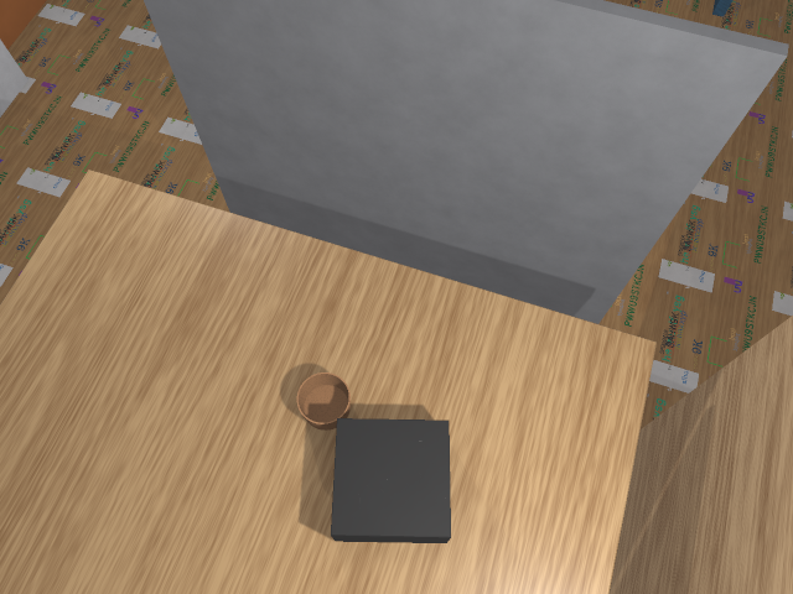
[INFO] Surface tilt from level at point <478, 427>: 0°
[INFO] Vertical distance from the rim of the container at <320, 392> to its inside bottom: 4.0 cm
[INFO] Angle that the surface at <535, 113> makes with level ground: 90°
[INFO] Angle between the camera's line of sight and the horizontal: 65°
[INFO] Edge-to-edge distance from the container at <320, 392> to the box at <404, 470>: 0.6 cm
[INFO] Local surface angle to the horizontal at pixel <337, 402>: 0°
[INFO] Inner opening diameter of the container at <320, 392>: 6.5 cm
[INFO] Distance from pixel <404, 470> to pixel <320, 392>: 17.6 cm
